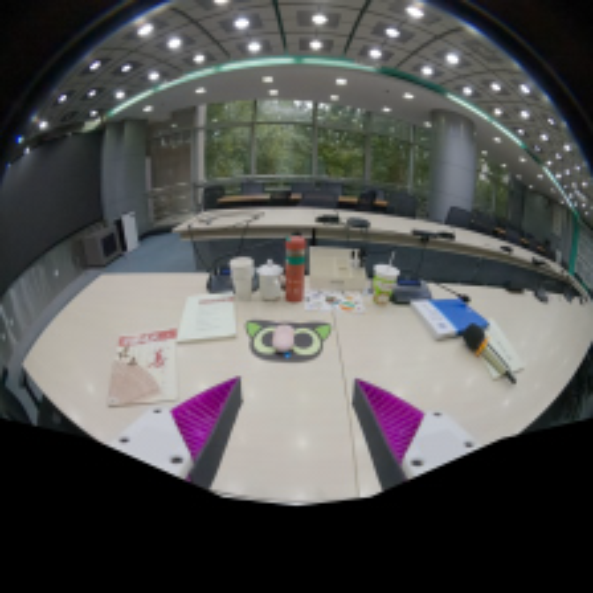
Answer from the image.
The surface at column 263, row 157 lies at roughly 4.52 m from the camera.
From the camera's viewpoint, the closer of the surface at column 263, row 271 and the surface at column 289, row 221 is the surface at column 263, row 271.
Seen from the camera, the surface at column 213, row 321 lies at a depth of 0.68 m.
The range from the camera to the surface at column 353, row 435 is 0.38 m.
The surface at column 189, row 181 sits 4.42 m from the camera.
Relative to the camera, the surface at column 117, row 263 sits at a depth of 3.02 m.
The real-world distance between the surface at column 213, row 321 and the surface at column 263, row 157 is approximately 5.03 m.
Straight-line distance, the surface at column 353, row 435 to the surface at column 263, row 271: 0.56 m.
